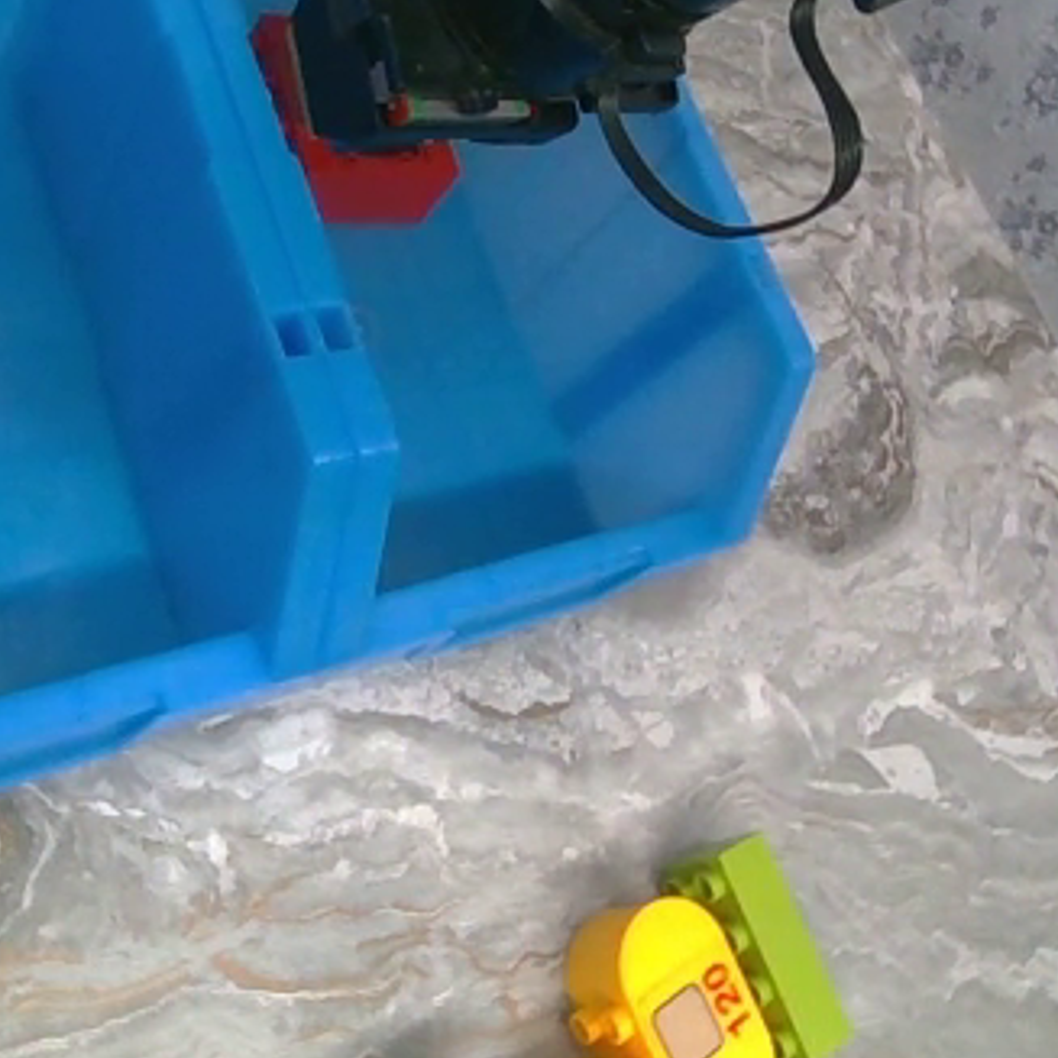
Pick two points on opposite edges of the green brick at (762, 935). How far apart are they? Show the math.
True size ≈ 6.6 cm
Opposite edges: (708, 855), (840, 1051)
Size in the image = √((840 − 708)² + (1051 − 855)²) = 236 px
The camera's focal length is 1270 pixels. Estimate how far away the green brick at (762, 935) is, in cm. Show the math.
Depth = focal length × true size ÷ size in the image = 1270 × 6.6 ÷ 236 = 35.5 cm
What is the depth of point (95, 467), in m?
0.362
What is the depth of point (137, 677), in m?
0.291
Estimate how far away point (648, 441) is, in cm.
41.3
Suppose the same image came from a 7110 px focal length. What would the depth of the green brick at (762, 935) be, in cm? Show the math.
Depth = focal length × true size ÷ size in the image = 7110 × 6.6 ÷ 236 = 198.8 cm
